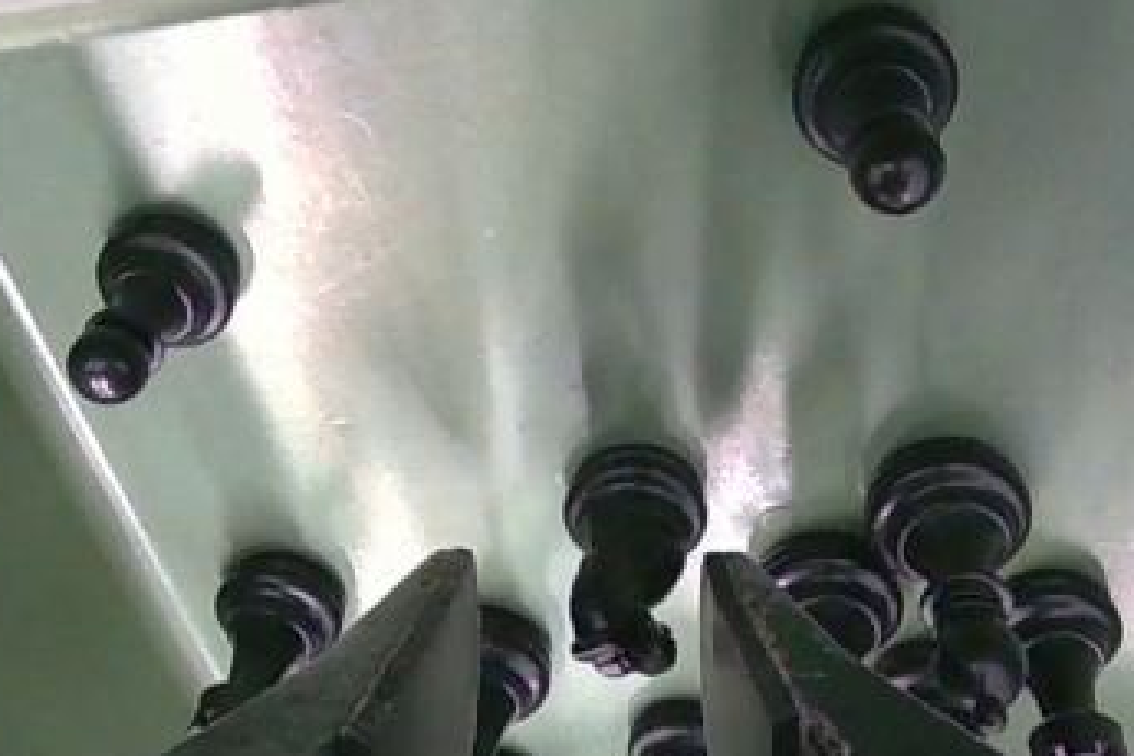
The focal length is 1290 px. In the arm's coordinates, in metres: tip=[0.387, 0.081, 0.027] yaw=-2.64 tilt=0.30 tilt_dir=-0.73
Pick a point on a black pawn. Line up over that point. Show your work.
Black pawn: at (169, 264)
Spot straight below the gripper: (579, 592)
Offset right in the image ~ -0.046 m
Offset up in the image ~ 0.035 m
Image right, in the arm's axes = (cos(yaw), sin(yaw)) = (cos(-2.64), sin(-2.64)) = (-0.877, -0.481)
Image up, in the arm's axes = (-sin(yaw), cos(yaw)) = (0.481, -0.877)
Move = offset right * image right + offset up * image up = -0.046 * (-0.877, -0.481) + 0.035 * (0.481, -0.877) = (0.057, -0.009) m
Goal = tip + move = (0.387, 0.081) + (0.057, -0.009) = (0.444, 0.072) m
Length of the move = sqrt(0.057**2 + (-0.009)**2) = 0.058 m
Lined up before moving (within 0.02 m)? 0.058 >= 0.02, so no
